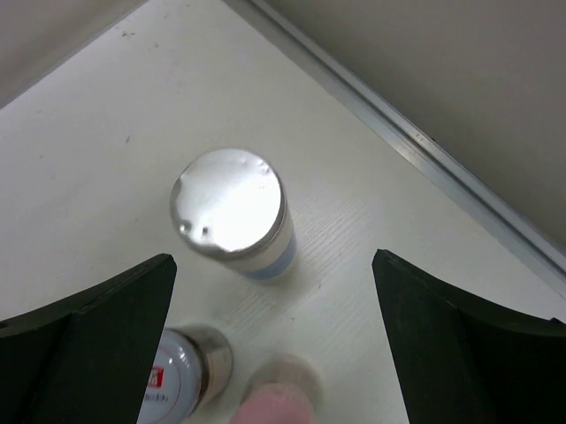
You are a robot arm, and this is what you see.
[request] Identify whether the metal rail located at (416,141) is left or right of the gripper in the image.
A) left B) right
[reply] B
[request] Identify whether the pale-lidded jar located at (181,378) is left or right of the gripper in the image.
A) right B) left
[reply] B
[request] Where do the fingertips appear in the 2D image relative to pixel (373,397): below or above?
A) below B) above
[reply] B
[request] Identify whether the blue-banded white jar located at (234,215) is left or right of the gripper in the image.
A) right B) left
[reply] B
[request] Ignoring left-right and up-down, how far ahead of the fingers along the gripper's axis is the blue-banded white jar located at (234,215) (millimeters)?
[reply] 26 millimeters.
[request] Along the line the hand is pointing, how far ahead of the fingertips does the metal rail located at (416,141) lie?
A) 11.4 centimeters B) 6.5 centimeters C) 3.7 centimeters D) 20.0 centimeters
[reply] D
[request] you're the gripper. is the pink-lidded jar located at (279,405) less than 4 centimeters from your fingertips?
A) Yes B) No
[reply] B
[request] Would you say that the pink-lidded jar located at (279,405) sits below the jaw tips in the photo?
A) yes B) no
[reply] A
